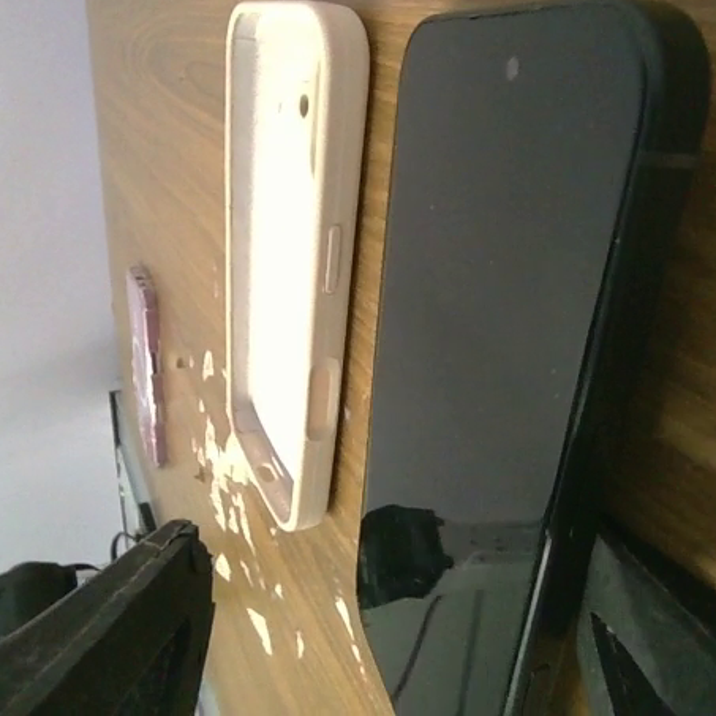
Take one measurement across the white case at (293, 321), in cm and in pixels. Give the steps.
Actual size: about 14.5 cm
Edges: (290, 530), (298, 2)
Size in the image = sqrt((298 - 290)^2 + (530 - 2)^2) = 528 px
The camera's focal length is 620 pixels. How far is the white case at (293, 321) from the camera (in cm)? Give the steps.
Distance from the camera = focal length * actual size / size in the image = 620 * 14.5 / 528 = 17.0 cm
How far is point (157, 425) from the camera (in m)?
0.46
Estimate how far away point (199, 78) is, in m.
0.27
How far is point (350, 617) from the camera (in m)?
0.20
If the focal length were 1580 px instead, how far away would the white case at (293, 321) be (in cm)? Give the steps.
Distance from the camera = focal length * actual size / size in the image = 1580 * 14.5 / 528 = 43.4 cm
